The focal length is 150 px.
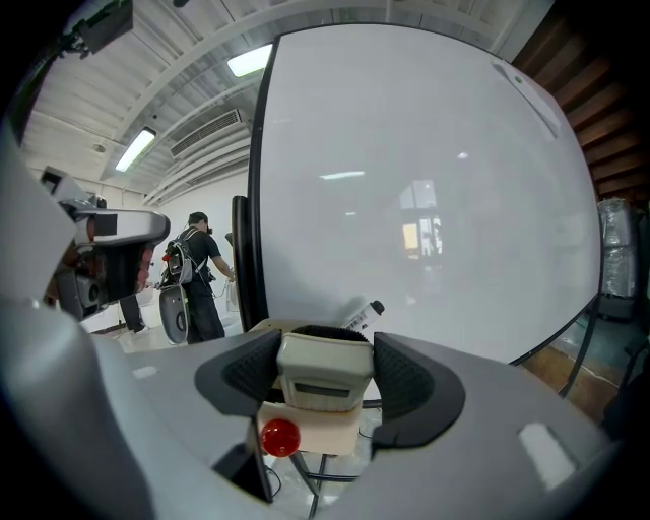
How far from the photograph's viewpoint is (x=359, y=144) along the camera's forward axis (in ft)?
0.567

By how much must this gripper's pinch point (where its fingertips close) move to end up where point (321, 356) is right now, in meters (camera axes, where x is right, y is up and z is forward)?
(0.004, 0.001, -0.035)

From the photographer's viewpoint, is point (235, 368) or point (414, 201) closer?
point (235, 368)

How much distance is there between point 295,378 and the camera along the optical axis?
2.79 inches

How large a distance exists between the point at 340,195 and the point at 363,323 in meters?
0.146

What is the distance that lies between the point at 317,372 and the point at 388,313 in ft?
0.446

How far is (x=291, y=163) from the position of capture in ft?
0.601

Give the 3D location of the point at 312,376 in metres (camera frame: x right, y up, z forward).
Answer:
(-0.008, -0.063, 0.069)

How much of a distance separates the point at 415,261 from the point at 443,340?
12.6 cm

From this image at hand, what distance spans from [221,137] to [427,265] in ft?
8.419

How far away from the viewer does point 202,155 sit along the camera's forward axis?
162.1 cm

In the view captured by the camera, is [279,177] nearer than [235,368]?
No

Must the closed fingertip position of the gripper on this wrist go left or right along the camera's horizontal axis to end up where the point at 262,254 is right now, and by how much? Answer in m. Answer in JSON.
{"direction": "left", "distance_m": 0.078}

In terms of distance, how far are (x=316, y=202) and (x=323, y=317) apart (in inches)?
5.66

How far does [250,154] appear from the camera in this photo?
19.0 centimetres

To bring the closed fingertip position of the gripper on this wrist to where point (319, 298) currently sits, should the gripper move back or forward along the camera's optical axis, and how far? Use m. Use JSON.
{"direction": "forward", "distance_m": 0.078}

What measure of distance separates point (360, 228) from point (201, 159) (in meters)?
2.792

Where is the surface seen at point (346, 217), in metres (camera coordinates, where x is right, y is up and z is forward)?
(0.023, 0.048, 0.179)

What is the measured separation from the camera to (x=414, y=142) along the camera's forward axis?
163mm

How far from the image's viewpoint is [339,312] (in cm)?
18.3

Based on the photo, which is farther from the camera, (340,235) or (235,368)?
(340,235)

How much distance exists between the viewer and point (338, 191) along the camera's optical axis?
0.179 meters

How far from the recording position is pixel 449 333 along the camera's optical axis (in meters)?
0.168

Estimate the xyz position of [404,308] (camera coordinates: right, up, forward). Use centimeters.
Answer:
(9.7, -6.3, 17.4)

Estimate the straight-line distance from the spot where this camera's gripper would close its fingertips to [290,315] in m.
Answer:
0.095
